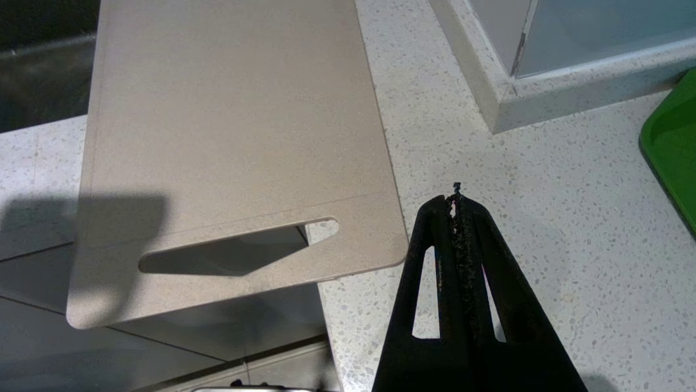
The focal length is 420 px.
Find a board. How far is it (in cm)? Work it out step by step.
Location: (232, 138)
Edge pixels: (83, 160), (376, 100)
Span in the image = √((376 - 83)² + (160 - 100)²) = 299 px
Real span ≈ 24.1 cm
Distance = focal length · real span / span in the image = 420 · 24.1 / 299 = 33.9 cm
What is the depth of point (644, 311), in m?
0.291
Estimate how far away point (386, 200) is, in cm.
32.3
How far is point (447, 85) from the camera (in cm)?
38.2
